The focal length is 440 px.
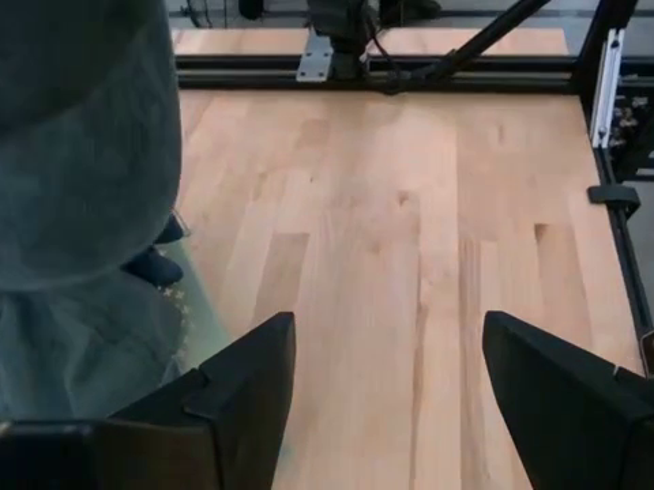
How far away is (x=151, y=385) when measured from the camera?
29.3cm

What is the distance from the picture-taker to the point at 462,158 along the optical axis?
61.9 centimetres

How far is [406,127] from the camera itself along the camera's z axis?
0.667 meters

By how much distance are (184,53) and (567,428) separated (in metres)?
0.889

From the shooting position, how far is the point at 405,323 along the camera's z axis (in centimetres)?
49.2

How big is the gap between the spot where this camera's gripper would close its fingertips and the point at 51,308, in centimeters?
23.8

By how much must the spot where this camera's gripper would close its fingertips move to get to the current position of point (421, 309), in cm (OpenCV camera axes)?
(9.3, 5.4, 38.9)

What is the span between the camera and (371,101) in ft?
2.321

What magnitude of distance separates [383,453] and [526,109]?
0.537 meters

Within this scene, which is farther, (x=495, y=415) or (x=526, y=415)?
(x=495, y=415)

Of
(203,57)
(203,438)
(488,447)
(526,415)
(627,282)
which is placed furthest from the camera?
(203,57)

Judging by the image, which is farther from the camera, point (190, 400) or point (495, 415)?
point (495, 415)

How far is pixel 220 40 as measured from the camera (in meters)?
0.838

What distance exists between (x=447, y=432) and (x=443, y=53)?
614 millimetres

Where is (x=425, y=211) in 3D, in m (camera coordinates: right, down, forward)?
(0.130, -0.044, 0.574)

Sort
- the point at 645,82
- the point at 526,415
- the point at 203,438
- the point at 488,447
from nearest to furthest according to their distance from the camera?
the point at 203,438 < the point at 526,415 < the point at 488,447 < the point at 645,82

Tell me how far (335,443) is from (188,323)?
19.5 centimetres

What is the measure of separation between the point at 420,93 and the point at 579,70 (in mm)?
239

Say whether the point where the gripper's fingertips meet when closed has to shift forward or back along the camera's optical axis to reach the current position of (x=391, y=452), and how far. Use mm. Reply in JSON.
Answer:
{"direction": "forward", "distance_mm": 310}

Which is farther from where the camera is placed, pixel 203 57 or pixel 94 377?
pixel 203 57

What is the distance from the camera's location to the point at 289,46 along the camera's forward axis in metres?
0.804

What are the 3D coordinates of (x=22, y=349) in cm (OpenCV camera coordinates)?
(-17.2, 5.9, 25.5)

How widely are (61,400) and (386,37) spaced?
0.754 meters

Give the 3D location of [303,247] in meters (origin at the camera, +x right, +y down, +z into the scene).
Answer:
(-0.029, 0.003, 0.565)

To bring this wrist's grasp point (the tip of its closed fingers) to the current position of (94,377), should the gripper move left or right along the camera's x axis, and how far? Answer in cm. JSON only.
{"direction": "left", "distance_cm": 15.5}

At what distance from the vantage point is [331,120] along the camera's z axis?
692 mm

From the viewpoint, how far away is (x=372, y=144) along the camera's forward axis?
2.138 ft
